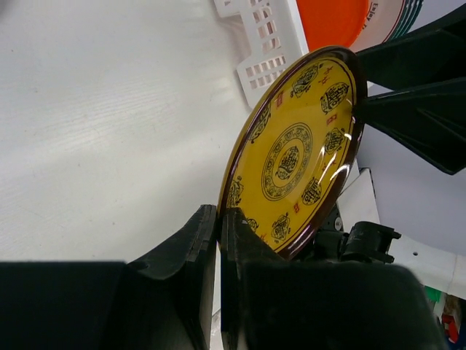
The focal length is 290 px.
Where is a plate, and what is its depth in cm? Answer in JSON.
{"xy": [384, 14], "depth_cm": 41.3}
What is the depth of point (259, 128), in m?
0.143
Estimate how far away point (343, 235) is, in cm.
52.8
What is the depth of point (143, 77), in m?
0.341
